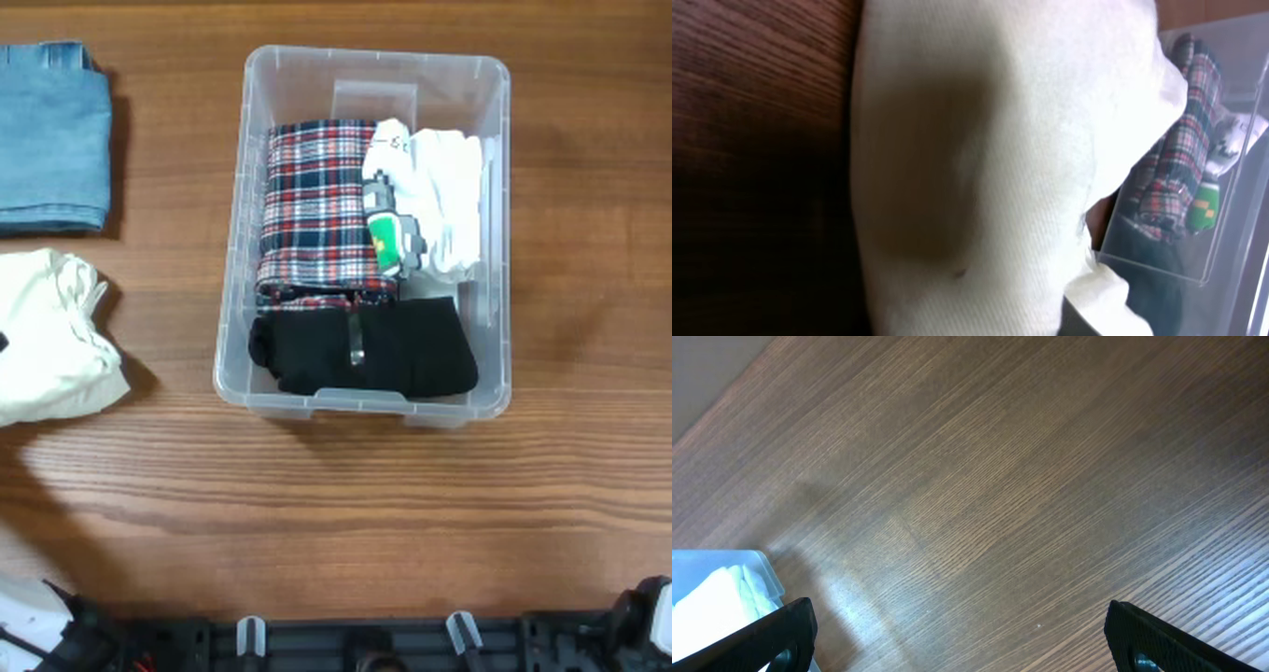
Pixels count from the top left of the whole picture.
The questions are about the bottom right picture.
(1) Is the white cloth at <714, 602> still farther away than 300 mm along the line the tool tip is pointing?
Solution: no
(2) side-to-side offset of the white cloth at <714, 602> from fingertips
(Unit: millimetres) A rough figure will do. Reply in plain English.
Solution: 272 mm left, more or less.
